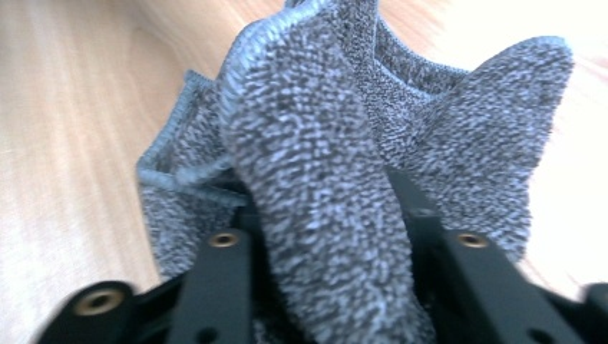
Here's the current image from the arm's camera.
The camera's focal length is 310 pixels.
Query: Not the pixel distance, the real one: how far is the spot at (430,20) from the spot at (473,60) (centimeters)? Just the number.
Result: 4.0
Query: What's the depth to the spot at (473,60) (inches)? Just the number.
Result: 6.7
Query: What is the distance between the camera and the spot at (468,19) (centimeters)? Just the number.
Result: 19.2
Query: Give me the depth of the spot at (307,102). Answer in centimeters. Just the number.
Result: 7.0
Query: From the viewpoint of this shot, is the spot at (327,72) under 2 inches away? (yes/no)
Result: No.
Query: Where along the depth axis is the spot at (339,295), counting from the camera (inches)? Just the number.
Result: 2.5
